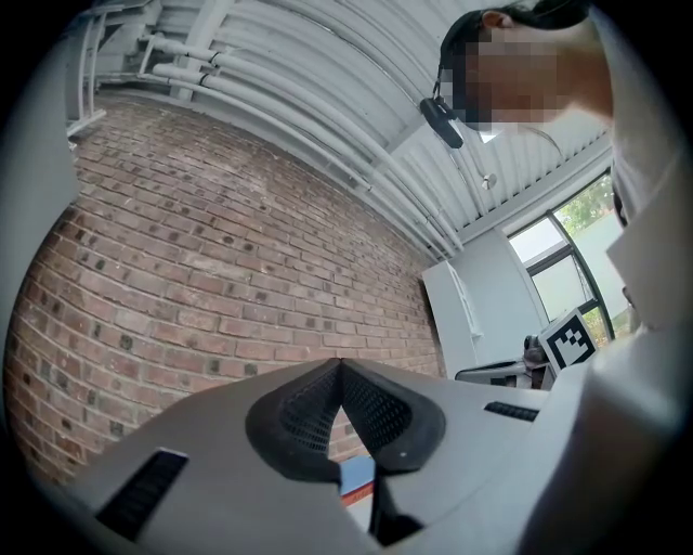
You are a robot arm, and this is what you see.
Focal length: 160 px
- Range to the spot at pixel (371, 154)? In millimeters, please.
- Looks like 1351 mm.
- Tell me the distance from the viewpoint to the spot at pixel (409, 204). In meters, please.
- That's 1.513 m.
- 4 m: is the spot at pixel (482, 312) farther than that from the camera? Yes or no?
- no
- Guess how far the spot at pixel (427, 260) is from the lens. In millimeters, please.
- I'd estimate 2124 mm.
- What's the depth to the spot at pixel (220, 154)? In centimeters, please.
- 61.8 cm or so.
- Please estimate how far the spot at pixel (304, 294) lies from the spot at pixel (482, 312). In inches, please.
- I get 97.2 in.
